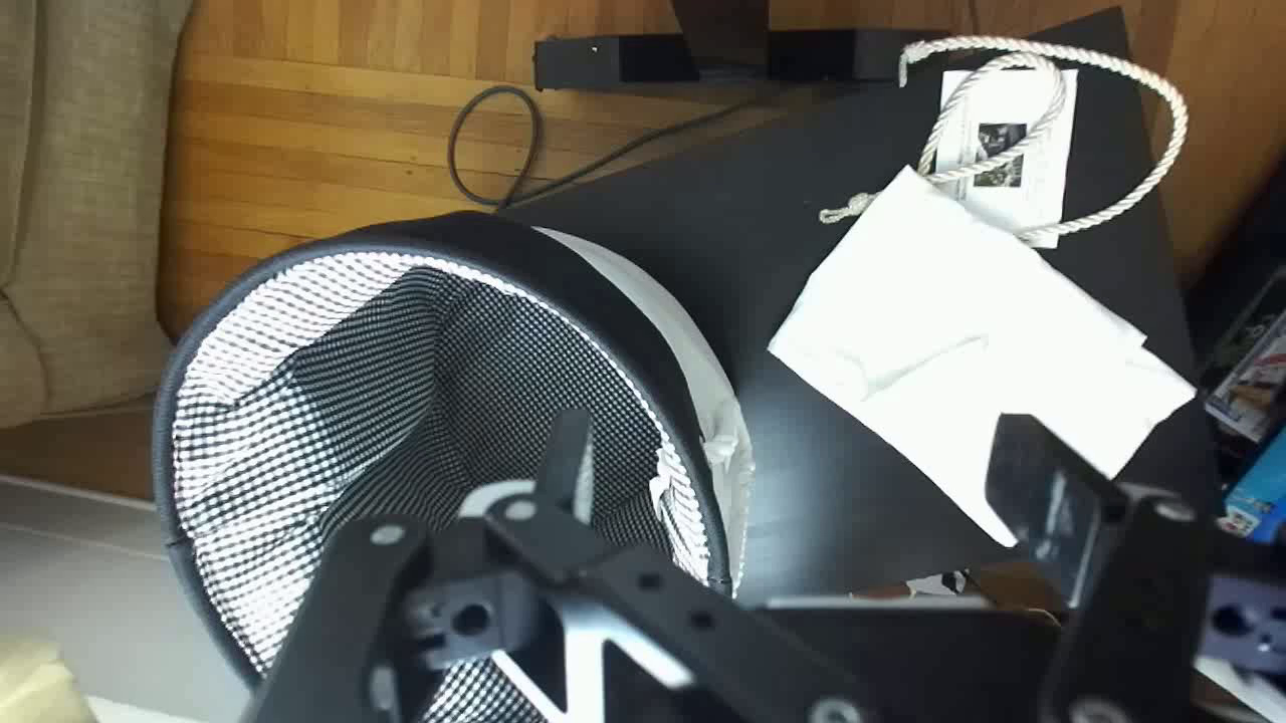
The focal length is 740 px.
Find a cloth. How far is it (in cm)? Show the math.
Pixel: (939, 332)
Edges: (838, 244), (1115, 475)
Apparent size = sqrt((1115 - 838)^2 + (475 - 244)^2) = 361 px
Physical size ≈ 38.7 cm
Distance = focal length * physical size / apparent size = 740 * 38.7 / 361 = 79.3 cm
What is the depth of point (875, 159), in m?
0.79
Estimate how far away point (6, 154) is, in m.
1.00
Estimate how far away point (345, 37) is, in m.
1.35
